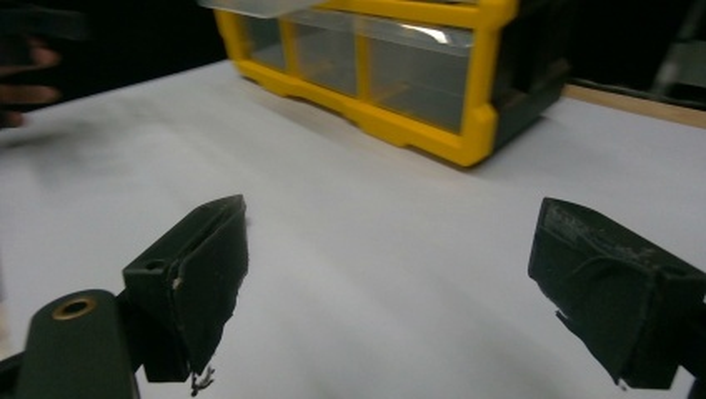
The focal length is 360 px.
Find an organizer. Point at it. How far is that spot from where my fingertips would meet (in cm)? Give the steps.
Where the fingertips would meet: at (381, 220), depth ≈ 11.2 cm
Organizer: at (442, 72), depth ≈ 27.9 cm
Ahead = object depth - fingertip depth = 27.9 - 11.2 = 16.7 cm
Right of the fingertips ≈ 6.0 cm
Down from the fingertips ≈ -10.5 cm
Total distance = sqrt(ahead^2 + right^2 + down^2) = sqrt(16.7^2 + 6.0^2 + (-10.5)^2) = 20.6 cm
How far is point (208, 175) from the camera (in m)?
0.318
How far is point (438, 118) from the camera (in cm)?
30.2
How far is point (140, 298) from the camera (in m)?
0.064
